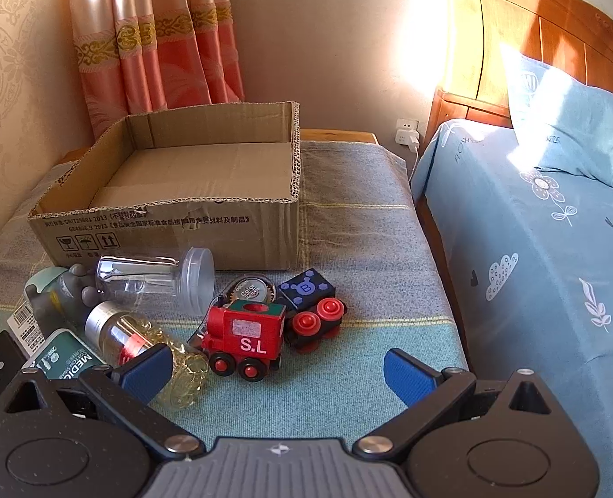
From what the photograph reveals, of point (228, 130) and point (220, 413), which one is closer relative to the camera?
point (220, 413)

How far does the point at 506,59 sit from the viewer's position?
0.77 meters

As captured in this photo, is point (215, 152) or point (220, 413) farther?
point (215, 152)

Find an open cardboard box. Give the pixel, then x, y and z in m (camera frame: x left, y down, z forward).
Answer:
(167, 231), at (0.110, -0.015, 0.245)

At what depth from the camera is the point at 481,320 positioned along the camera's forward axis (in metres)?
0.67

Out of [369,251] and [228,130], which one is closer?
[369,251]

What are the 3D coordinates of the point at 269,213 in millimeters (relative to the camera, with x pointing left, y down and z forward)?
(27, -27, 240)

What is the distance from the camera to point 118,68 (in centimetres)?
47.4

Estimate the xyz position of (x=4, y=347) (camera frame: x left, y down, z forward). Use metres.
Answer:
(0.280, 0.087, 0.196)

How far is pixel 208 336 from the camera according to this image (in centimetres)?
20.6

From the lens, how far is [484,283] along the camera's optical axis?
2.233 ft

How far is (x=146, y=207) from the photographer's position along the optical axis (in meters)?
0.23

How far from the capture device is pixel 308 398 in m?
0.21

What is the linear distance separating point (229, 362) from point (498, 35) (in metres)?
1.16

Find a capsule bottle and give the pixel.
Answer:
(145, 341)

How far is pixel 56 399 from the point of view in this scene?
5.5cm

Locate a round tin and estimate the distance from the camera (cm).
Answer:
[253, 290], 26.0 cm

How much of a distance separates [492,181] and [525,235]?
18.1 centimetres

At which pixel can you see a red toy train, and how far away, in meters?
[247,332], 0.196 meters

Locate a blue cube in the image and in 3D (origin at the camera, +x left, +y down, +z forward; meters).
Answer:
[306, 288], at (0.000, 0.029, 0.244)

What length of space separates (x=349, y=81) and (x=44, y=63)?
948 mm

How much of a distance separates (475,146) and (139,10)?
2.825 feet

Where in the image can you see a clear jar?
(154, 275)
